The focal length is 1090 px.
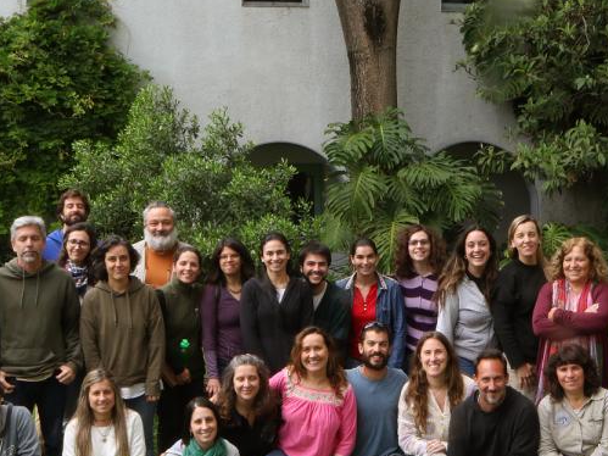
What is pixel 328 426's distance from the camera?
6501mm

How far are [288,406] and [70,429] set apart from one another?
1.28 metres

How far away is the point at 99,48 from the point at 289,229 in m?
4.90

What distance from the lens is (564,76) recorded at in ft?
42.5

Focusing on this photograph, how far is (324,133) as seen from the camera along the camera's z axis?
13.2 m

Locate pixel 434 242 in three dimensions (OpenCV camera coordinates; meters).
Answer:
(0.87, 0.09, 7.24)

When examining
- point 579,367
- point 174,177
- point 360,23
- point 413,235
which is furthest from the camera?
point 360,23

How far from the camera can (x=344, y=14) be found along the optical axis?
12801 millimetres

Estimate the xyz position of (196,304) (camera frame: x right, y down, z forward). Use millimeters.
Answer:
(-686, 489, 7049)

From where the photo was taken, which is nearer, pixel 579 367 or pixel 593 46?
pixel 579 367

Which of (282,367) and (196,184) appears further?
(196,184)

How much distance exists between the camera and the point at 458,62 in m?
13.8

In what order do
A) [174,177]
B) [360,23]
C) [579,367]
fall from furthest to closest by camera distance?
[360,23], [174,177], [579,367]

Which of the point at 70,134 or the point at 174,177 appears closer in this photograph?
the point at 174,177

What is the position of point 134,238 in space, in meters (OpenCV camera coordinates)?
(-1.51, 0.10, 9.91)

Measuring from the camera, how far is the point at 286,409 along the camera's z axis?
6548 mm

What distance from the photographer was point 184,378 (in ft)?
23.0

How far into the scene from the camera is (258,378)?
6.32 meters

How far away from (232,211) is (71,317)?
3.18 m

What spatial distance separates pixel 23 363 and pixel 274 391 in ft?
4.82

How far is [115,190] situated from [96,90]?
11.2ft

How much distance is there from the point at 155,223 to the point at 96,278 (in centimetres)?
61

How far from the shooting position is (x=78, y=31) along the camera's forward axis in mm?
13138
